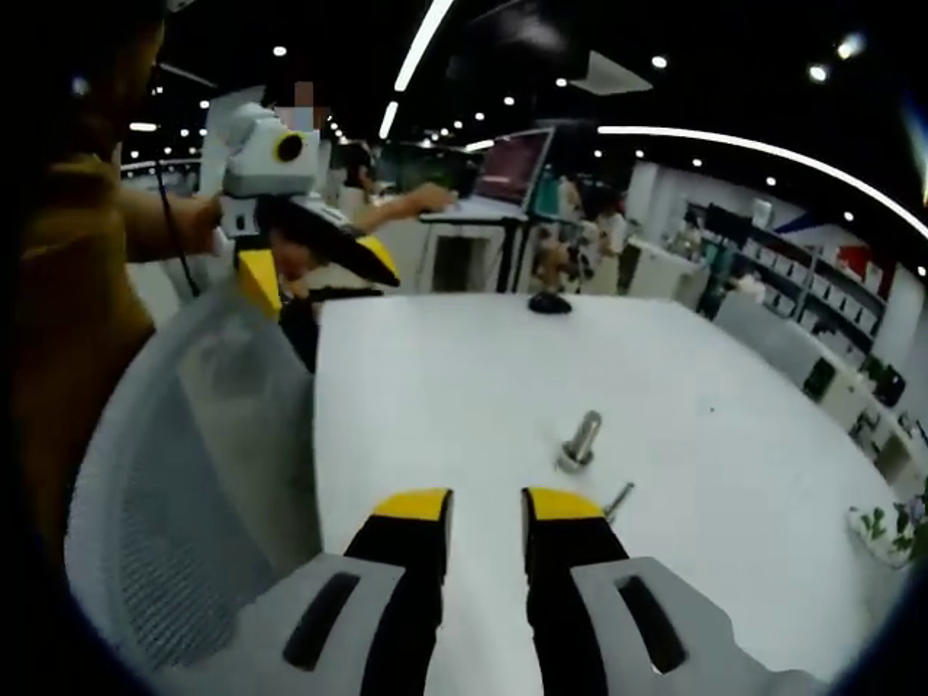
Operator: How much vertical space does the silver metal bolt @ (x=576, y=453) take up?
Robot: ~6.4 centimeters
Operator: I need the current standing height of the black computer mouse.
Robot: ~3.2 centimeters
